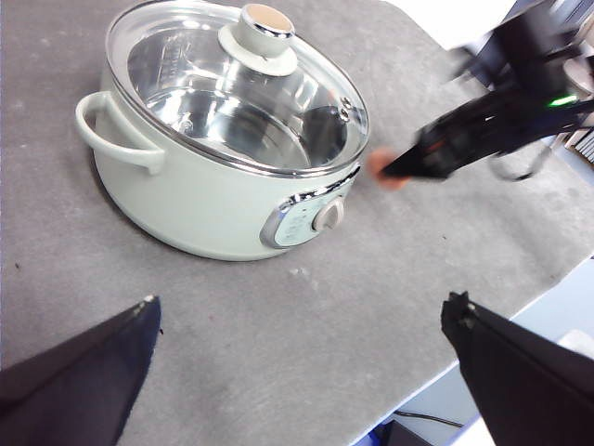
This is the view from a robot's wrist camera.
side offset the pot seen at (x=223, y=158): left: 58 millimeters
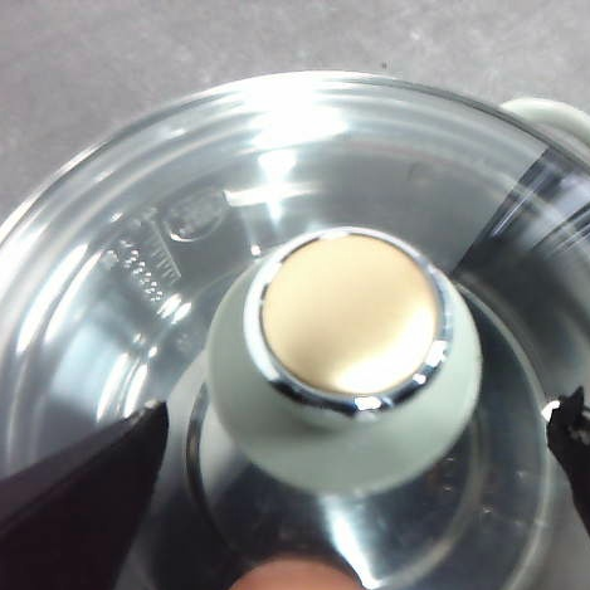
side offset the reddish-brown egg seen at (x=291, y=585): left: 25 millimeters
